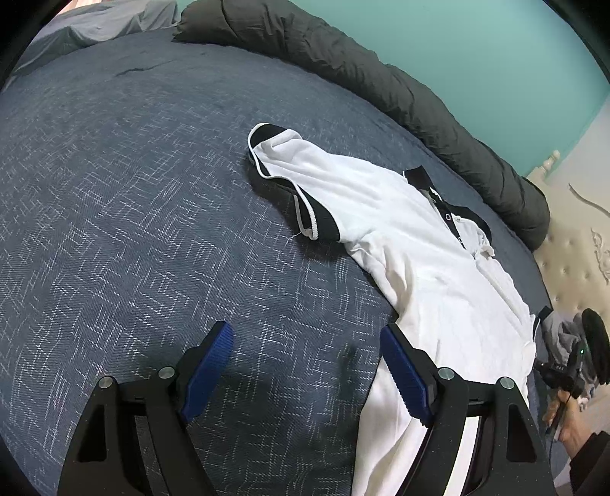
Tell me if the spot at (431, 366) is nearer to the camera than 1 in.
no
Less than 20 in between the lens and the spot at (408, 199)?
yes
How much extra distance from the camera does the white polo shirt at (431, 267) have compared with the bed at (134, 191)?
roughly 4.2 in
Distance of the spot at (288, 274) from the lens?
roughly 6.1 in
